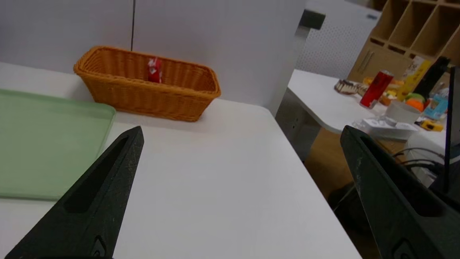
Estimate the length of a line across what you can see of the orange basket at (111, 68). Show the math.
Real size ≈ 27.1 cm
Edge pixels: (73, 70), (214, 98)
Size in the image = √((214 - 73)² + (98 - 70)²) = 144 px
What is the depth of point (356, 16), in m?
1.384
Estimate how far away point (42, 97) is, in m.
0.515
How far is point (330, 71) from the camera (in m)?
1.544
